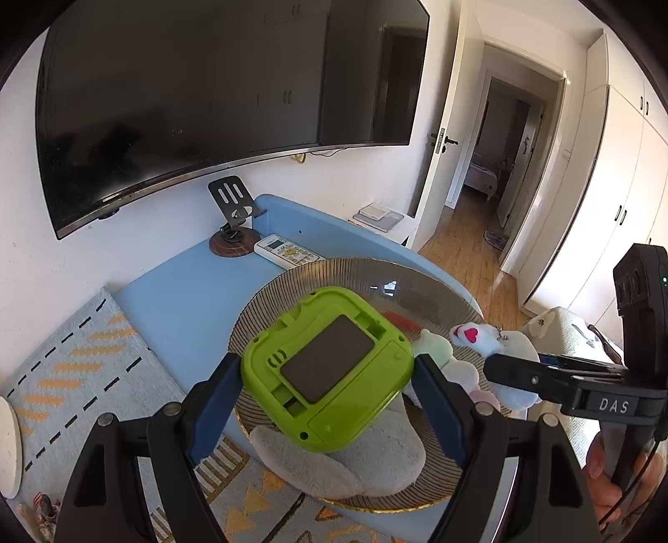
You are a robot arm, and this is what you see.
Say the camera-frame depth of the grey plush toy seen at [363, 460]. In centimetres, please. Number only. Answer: 14.3
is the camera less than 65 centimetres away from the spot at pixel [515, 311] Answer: Nope.
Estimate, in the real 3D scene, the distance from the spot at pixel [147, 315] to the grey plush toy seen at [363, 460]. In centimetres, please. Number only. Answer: 30.8
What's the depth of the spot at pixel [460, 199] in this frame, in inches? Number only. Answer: 131.2
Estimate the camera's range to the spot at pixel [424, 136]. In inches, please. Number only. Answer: 47.4
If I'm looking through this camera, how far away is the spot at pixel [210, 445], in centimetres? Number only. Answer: 6.8
